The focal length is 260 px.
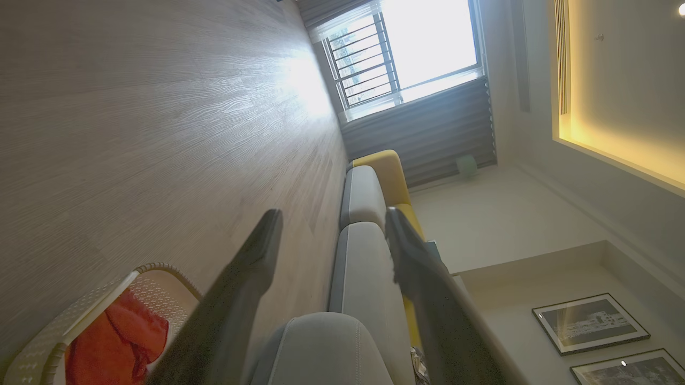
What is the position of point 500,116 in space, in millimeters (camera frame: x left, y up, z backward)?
(-1910, 807, -3085)

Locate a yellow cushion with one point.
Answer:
[382, 171]

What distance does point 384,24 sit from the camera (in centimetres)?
309.5

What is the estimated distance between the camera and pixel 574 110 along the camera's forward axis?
2.372 meters

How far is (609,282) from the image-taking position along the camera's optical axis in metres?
1.924

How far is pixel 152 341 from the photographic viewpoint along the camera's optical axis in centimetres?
41.2

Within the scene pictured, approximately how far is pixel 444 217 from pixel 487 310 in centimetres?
104.9

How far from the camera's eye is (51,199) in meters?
0.400

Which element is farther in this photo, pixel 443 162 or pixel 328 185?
pixel 443 162

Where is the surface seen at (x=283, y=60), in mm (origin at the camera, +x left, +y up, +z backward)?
(403, 877, -1854)

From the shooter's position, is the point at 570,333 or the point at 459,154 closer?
the point at 570,333

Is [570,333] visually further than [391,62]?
No

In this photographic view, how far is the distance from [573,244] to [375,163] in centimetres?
187.1

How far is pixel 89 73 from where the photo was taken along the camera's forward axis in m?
0.516

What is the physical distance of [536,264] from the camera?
81.87 inches

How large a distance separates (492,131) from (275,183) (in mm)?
3108

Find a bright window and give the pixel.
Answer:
(423, 37)

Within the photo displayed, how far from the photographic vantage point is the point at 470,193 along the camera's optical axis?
10.134 feet

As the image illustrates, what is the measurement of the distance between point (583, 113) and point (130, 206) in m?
3.228
